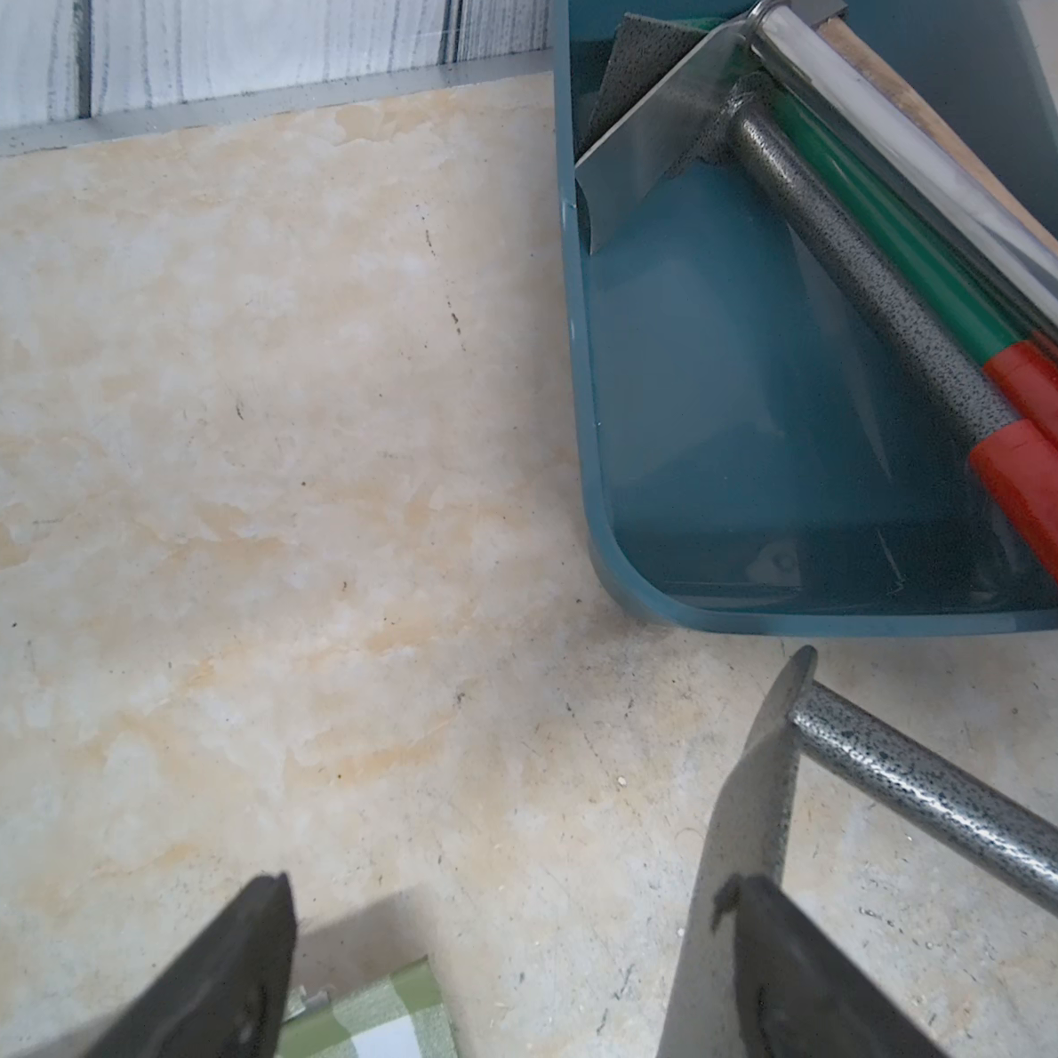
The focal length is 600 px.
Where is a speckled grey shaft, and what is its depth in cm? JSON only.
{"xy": [877, 289], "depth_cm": 26.2}
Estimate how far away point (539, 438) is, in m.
0.313
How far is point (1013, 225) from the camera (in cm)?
23.3
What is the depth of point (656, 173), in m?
0.312
